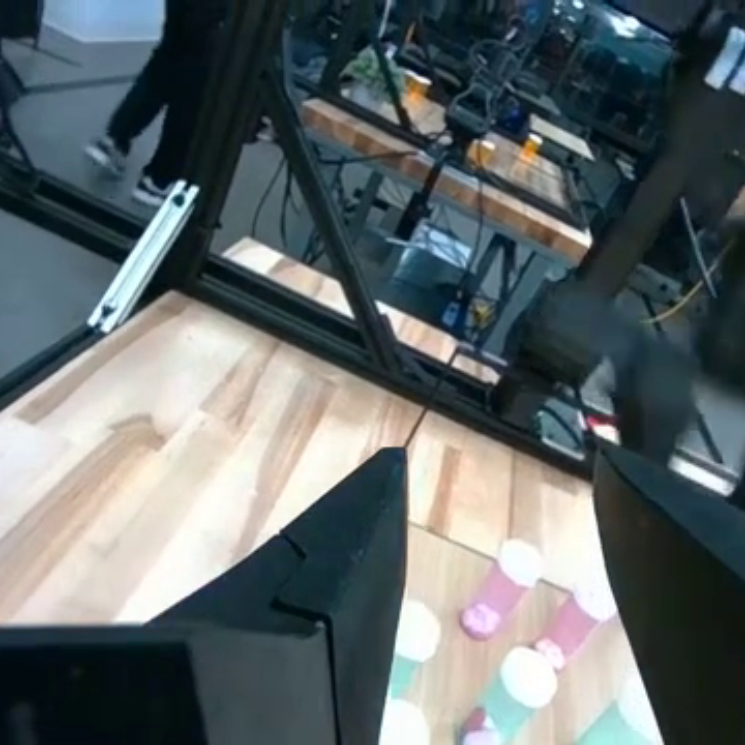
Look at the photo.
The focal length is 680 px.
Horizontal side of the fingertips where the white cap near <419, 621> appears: left
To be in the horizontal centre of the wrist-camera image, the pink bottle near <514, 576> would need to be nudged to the left.
